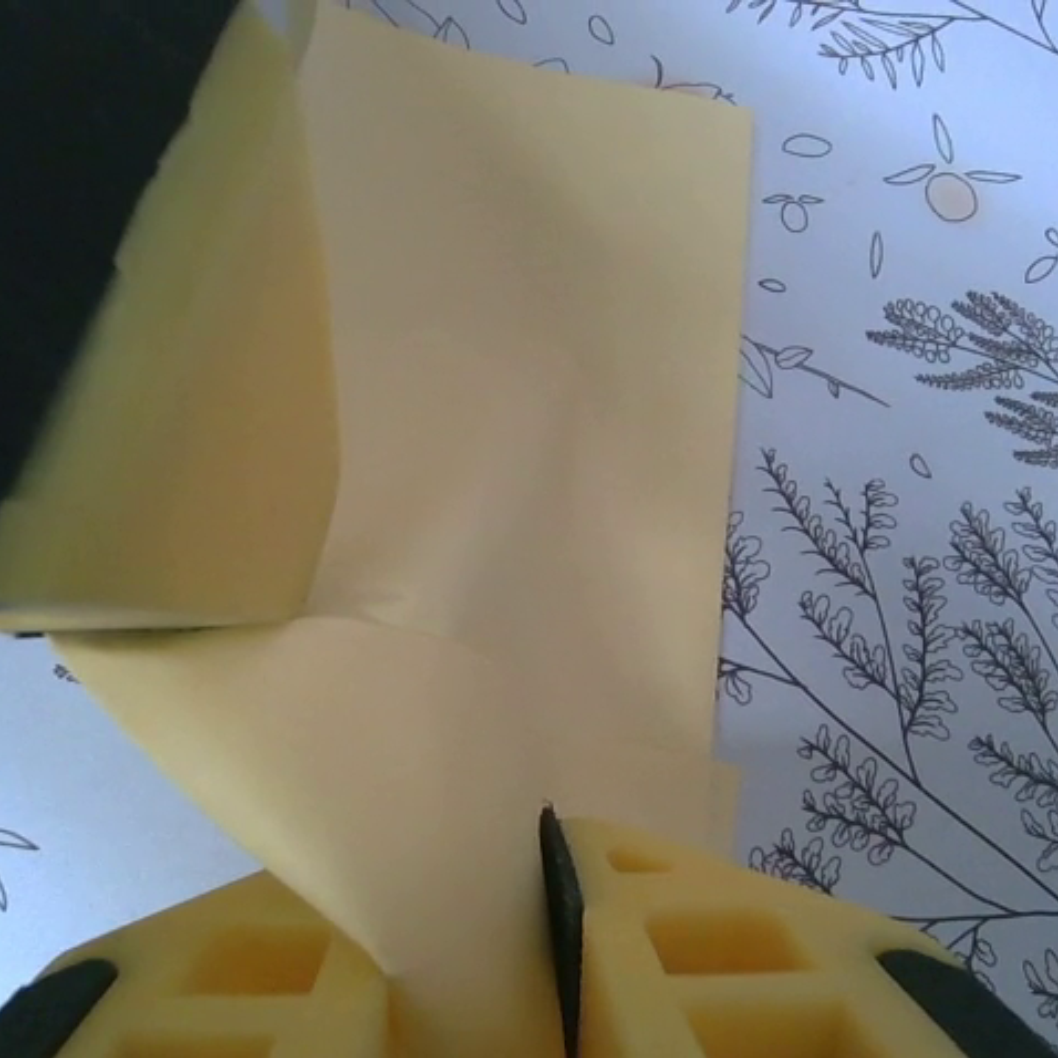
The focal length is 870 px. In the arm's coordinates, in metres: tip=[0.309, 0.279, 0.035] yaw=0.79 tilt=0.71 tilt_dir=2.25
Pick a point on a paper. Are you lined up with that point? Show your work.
Paper: pixel (521, 399)
Spot straight below the gripper: (493, 859)
Offset right in the image ≈ 0.007 m
Offset up in the image ≈ 0.061 m
Image right, in the arm's axes = (cos(yaw), sin(yaw)) = (cos(0.79), sin(0.79)) = (0.704, 0.710)
Image up, in the arm's axes = (-sin(yaw), cos(yaw)) = (-0.710, 0.704)
Move = offset right × image right + offset up × image up = 0.007 × (0.704, 0.710) + 0.061 × (-0.710, 0.704) = (-0.038, 0.048) m
Target = tip + move = (0.309, 0.279) + (-0.038, 0.048) = (0.271, 0.327) m
Length of the move = √((-0.038)² + 0.048²) = 0.061 m
Lined up (within 0.02 m)? 0.061 ≥ 0.02, so no
